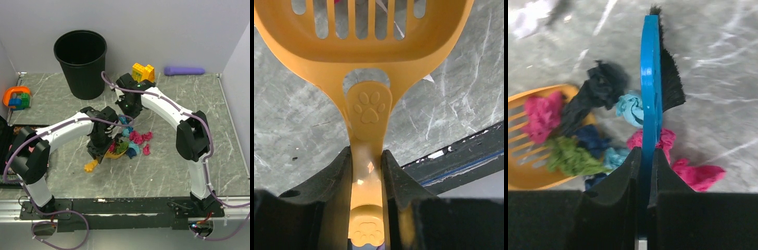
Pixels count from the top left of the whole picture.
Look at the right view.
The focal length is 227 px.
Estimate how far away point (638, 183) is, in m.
0.086
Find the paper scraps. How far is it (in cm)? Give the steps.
Pixel: (588, 141)
Edges: (578, 129), (604, 150)
Span in the image = √((604 − 578)² + (150 − 129)²) = 33 px
Physical span ≈ 3.6 cm
Distance = focal length × physical span ÷ span in the image = 227 × 3.6 ÷ 33 = 24.8 cm
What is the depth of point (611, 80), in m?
0.214
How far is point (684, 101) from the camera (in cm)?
21.7
